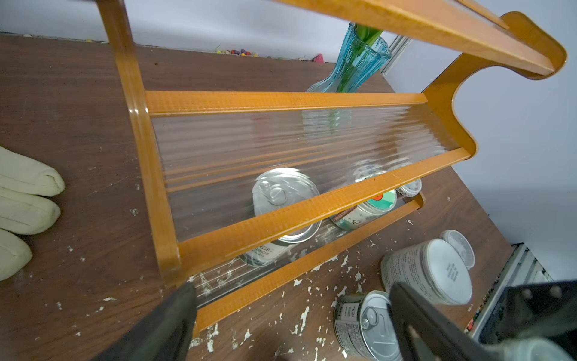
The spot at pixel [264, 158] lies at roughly 19.9 centimeters from the camera.
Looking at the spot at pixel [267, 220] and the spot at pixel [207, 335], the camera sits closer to the spot at pixel [267, 220].
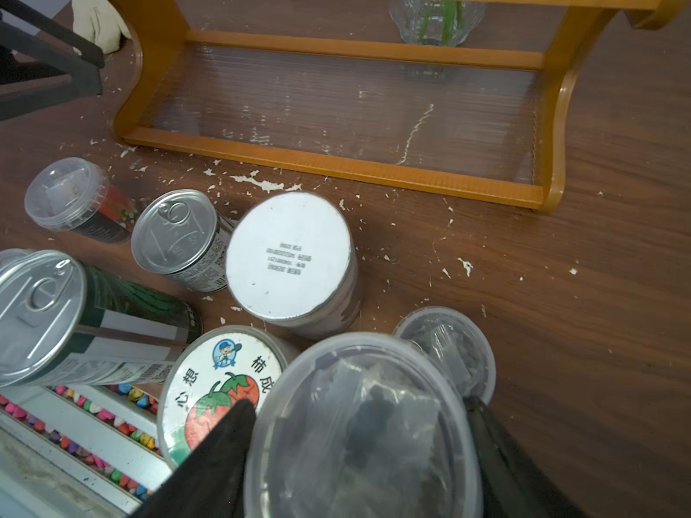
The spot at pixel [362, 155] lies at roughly 32.8 centimeters from the camera.
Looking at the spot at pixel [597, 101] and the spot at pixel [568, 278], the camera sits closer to the spot at pixel [568, 278].
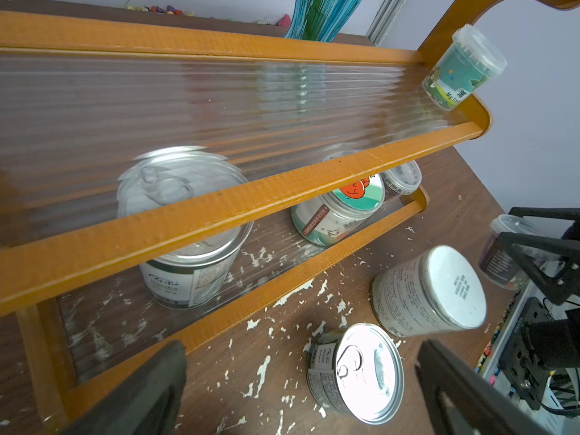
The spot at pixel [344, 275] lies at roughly 32.6 centimeters from the camera.
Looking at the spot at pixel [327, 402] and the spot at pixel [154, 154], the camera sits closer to the spot at pixel [154, 154].
